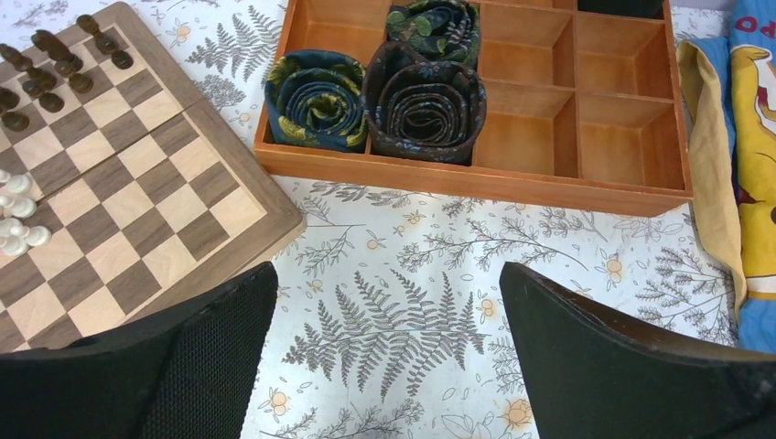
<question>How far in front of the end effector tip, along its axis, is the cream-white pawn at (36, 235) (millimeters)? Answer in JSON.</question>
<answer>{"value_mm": 101}</answer>
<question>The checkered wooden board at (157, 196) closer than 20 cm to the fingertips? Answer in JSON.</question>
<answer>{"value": false}</answer>
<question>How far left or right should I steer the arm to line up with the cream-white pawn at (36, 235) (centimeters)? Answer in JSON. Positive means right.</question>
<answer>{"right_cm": -26.9}</answer>
